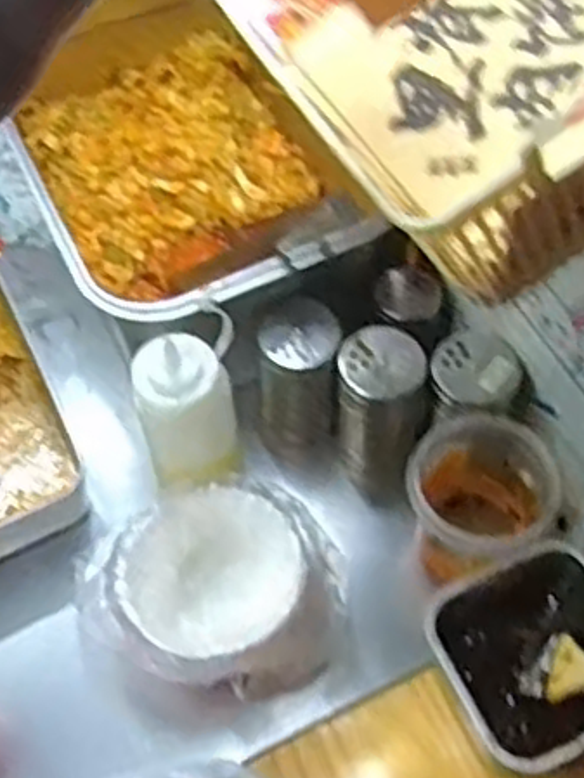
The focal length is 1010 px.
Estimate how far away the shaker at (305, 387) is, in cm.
77.7
